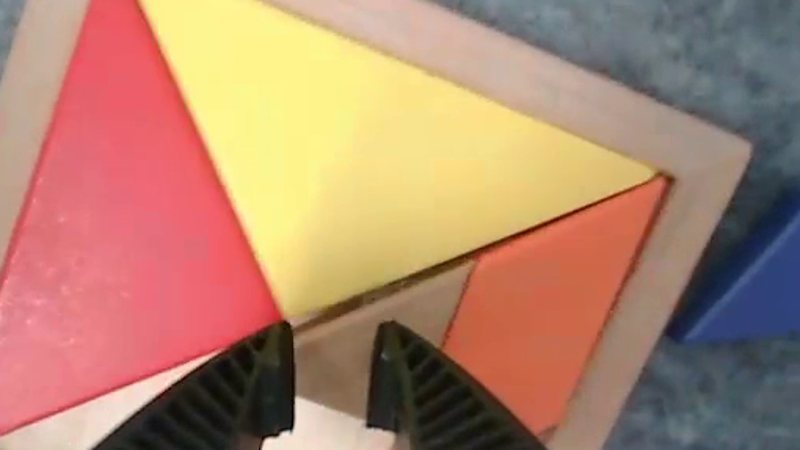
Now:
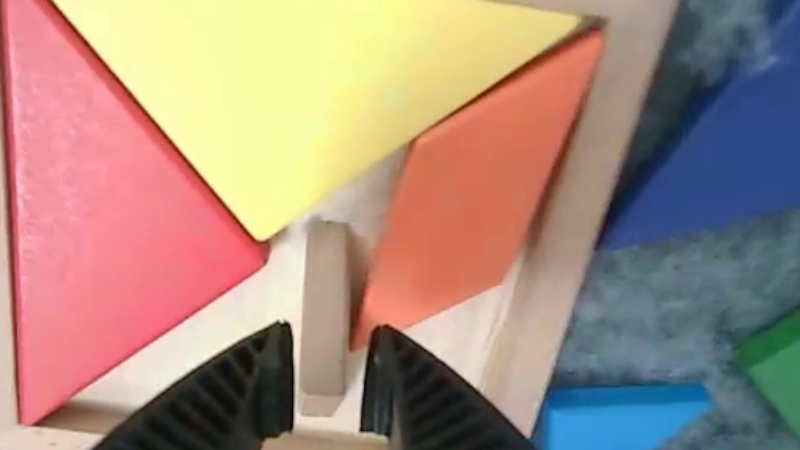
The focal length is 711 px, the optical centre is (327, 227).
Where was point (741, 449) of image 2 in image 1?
out of view
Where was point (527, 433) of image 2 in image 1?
out of view
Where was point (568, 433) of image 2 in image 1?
out of view
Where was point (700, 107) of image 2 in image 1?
out of view
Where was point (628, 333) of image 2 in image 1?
out of view
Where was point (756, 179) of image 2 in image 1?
out of view
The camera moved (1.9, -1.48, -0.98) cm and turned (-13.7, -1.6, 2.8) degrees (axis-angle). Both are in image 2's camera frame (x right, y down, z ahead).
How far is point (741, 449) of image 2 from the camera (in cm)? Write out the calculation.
Match in image 1: out of view, so can't triangulate
Depth ~ 16.6 cm
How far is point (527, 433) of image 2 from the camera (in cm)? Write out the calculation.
Match in image 1: out of view, so can't triangulate
Depth ~ 15.8 cm
